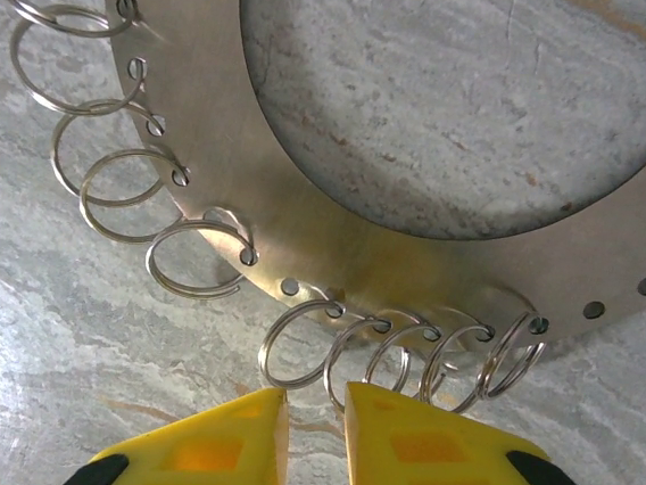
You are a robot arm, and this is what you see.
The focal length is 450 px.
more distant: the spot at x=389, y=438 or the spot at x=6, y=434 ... the spot at x=6, y=434
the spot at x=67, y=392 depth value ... 123 mm
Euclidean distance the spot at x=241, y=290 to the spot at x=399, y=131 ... 51 mm
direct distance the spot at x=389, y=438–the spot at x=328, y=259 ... 41 mm
